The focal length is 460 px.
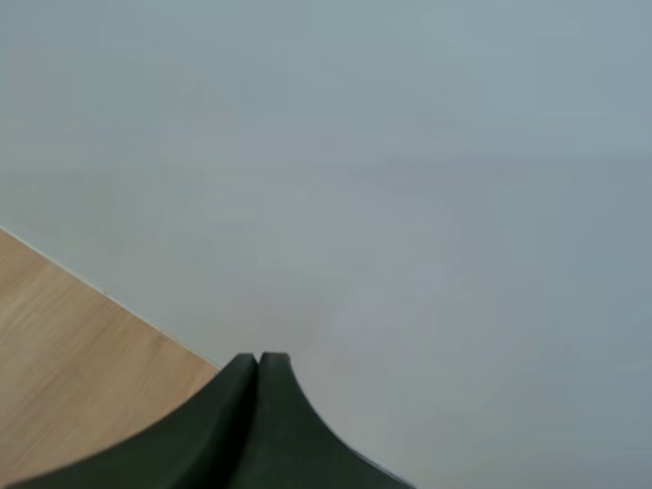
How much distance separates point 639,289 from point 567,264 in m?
0.034

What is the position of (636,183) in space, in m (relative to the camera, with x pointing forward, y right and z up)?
(0.196, 0.131, 0.026)

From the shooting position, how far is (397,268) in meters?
0.281

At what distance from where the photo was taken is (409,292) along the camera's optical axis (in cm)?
29.0

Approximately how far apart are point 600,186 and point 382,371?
208 mm

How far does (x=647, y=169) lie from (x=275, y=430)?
0.632ft

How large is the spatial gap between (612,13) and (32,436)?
44.8 centimetres

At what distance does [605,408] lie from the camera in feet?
0.940

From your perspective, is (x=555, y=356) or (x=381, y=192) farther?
(x=555, y=356)

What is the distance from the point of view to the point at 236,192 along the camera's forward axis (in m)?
0.293

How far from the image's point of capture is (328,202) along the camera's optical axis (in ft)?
0.882

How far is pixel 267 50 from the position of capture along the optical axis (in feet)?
0.729

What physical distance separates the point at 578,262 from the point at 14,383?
1.385ft

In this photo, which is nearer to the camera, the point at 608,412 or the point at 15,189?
the point at 608,412

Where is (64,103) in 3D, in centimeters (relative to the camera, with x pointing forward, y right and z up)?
(30.1, -17.6, 9.6)

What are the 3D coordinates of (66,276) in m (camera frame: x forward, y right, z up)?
(0.443, -0.257, -0.032)

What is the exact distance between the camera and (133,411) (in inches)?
15.46

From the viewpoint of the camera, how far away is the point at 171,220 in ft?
1.104

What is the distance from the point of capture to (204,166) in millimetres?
289

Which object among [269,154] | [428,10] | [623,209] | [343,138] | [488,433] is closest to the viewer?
[428,10]

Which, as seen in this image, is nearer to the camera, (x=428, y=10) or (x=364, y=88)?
(x=428, y=10)

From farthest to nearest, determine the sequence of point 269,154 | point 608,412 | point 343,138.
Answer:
1. point 608,412
2. point 269,154
3. point 343,138

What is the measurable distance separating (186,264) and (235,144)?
134 millimetres
